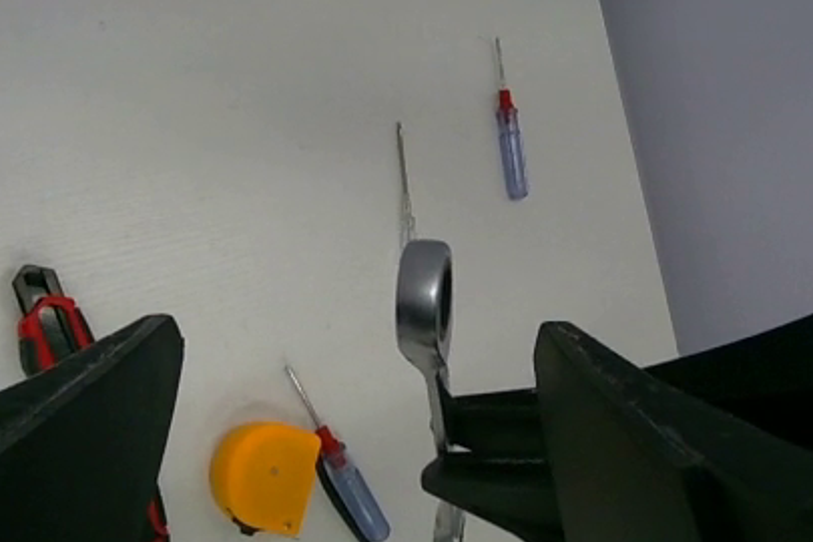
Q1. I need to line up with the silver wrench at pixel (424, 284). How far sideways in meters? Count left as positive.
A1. -0.012

